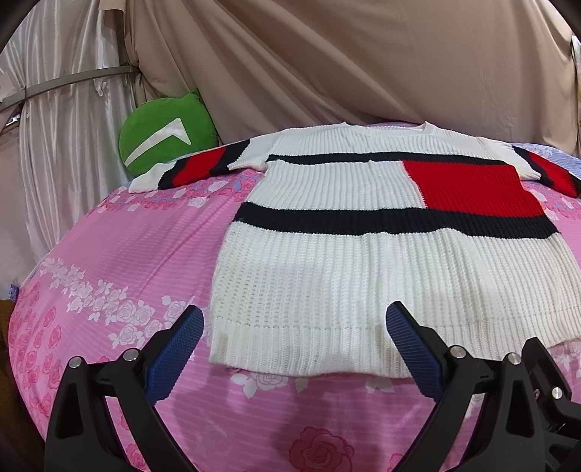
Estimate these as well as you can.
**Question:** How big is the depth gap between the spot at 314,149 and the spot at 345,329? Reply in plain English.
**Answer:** By about 268mm.

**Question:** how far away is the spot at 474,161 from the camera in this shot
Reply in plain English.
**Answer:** Close to 299mm.

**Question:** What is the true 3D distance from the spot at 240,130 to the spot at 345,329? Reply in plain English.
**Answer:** I get 651mm.

